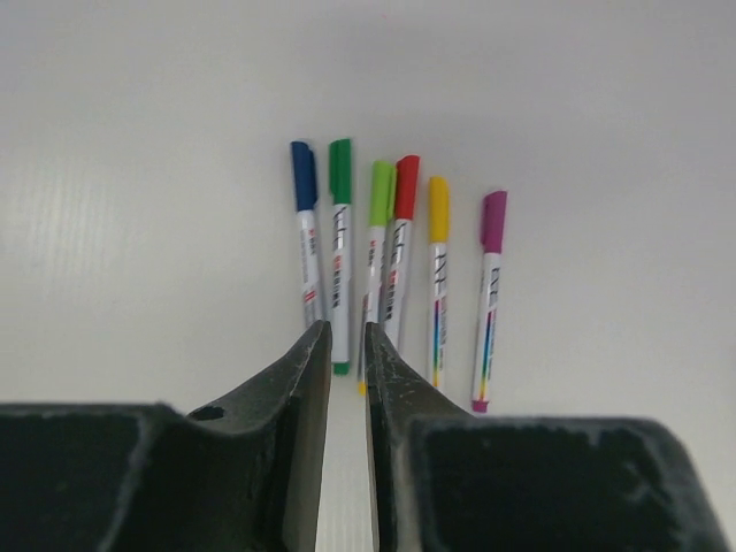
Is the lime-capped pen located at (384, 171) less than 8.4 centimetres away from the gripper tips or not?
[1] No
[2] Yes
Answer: 1
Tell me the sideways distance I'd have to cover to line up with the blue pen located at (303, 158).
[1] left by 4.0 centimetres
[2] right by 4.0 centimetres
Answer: 1
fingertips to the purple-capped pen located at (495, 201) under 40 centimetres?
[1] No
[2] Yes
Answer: 2
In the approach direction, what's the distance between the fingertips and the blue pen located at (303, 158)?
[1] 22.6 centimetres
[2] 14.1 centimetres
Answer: 2
